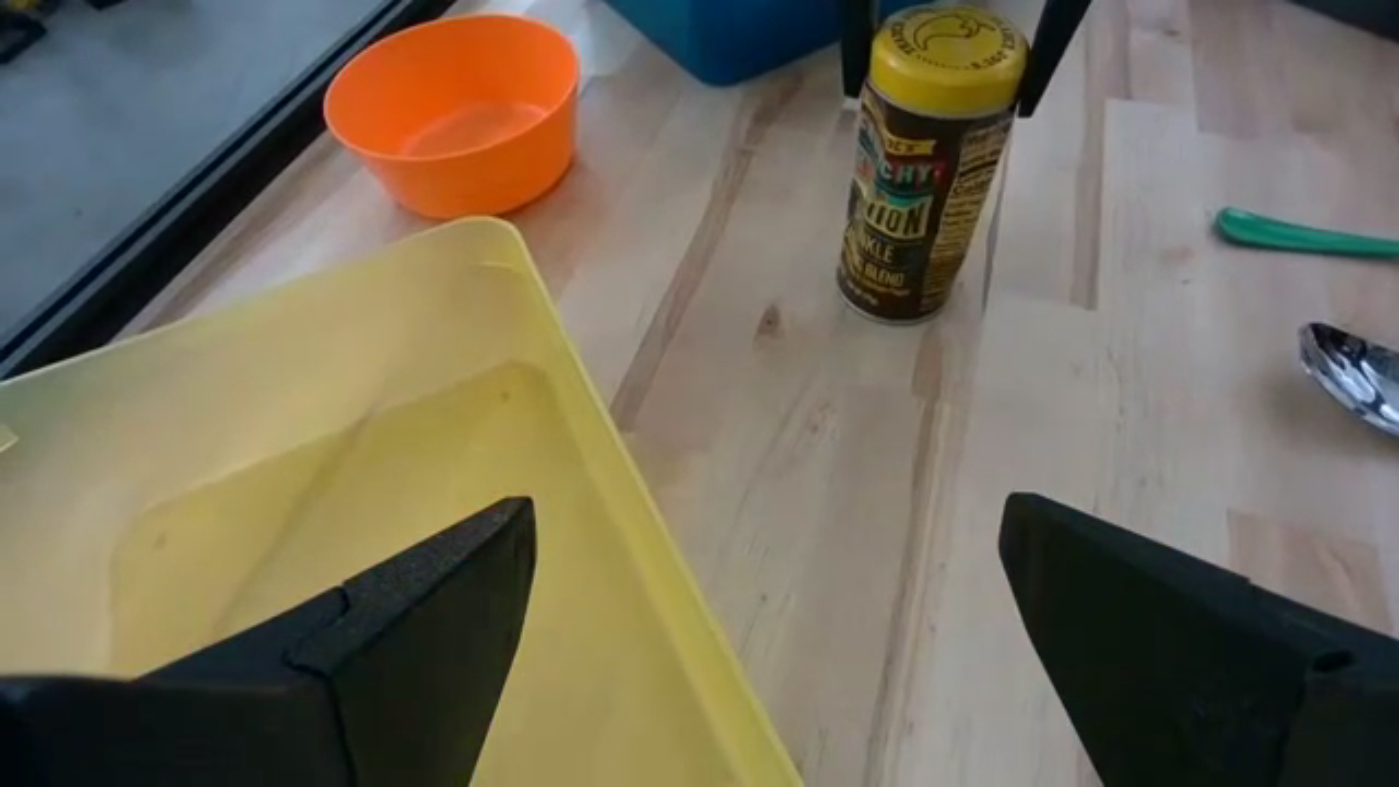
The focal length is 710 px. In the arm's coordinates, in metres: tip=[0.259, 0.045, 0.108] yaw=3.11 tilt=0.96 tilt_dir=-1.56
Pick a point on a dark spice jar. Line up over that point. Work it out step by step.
Dark spice jar: at (914, 208)
Where the gripper would land: (765, 703)
Offset right in the image: about 0.057 m
Offset up in the image: about 0.146 m
Image right, in the arm's axes = (cos(yaw), sin(yaw)) = (cos(3.11), sin(3.11)) = (-1.000, 0.032)
Image up, in the arm's axes = (-sin(yaw), cos(yaw)) = (-0.032, -1.000)
Move = offset right * image right + offset up * image up = 0.057 * (-1.000, 0.032) + 0.146 * (-0.032, -1.000) = (-0.062, -0.144) m
Target = tip + move = (0.259, 0.045) + (-0.062, -0.144) = (0.197, -0.099) m
Distance to move = sqrt((-0.062)^2 + (-0.144)^2) = 0.157 m
Lined up already (within 0.02 m)? 0.157 >= 0.02, so no
